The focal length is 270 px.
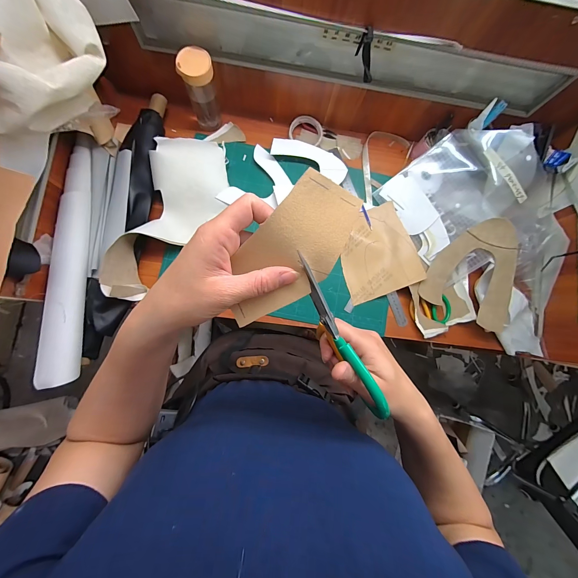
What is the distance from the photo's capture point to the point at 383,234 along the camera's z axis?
711mm

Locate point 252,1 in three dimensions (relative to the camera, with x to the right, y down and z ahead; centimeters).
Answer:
(-6.7, -53.1, 49.7)

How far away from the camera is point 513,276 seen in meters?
0.669

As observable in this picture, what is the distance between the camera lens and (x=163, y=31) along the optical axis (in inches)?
24.55

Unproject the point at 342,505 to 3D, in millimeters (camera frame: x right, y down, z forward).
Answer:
(42, 170, 212)

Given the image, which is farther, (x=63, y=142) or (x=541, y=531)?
(x=541, y=531)

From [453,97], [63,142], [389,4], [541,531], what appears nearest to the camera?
[389,4]

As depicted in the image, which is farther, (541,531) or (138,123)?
(541,531)

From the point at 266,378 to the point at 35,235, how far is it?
53.6 cm

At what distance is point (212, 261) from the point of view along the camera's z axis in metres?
0.196

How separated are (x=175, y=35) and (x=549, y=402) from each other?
2196 millimetres

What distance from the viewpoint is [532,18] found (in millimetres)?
466

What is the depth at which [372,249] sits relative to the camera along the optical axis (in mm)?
707

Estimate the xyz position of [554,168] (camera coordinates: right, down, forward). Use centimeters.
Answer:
(63.8, -28.8, 64.6)

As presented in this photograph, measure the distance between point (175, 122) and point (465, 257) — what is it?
85.9cm

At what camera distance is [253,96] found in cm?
69.3

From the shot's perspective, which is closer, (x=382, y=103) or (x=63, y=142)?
(x=63, y=142)

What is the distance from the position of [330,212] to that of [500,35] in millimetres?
614

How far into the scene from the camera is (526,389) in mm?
1416

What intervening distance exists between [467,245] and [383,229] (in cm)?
20.8

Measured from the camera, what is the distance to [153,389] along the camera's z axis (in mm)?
280

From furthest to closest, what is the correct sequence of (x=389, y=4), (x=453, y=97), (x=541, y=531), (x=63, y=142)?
(x=541, y=531) → (x=453, y=97) → (x=63, y=142) → (x=389, y=4)

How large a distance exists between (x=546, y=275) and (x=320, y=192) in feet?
2.542
